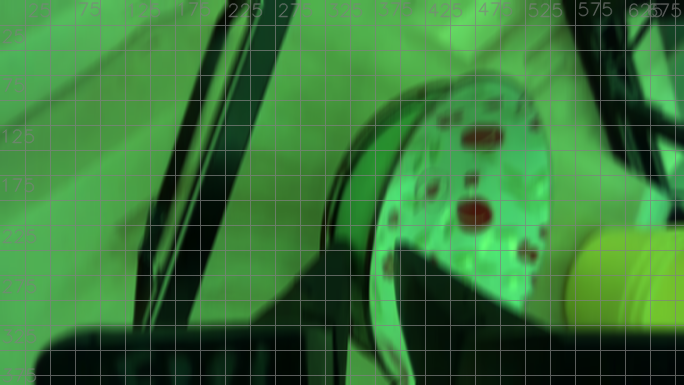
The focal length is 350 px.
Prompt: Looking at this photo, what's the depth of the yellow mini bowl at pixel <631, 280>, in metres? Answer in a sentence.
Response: I'd say 0.229m.

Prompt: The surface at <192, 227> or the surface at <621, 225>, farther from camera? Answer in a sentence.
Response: I'd go with the surface at <621, 225>.

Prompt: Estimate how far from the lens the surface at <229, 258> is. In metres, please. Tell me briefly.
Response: About 0.163m.

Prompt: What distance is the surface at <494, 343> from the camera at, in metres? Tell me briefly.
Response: Estimated at 0.049m.

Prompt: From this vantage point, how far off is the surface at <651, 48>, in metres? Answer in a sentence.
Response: The surface at <651, 48> sits about 0.528m away.

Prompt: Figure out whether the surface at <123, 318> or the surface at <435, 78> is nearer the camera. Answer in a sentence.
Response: That's the surface at <435, 78>.

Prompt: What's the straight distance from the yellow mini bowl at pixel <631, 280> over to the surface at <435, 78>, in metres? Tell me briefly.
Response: Looks like 0.189m.

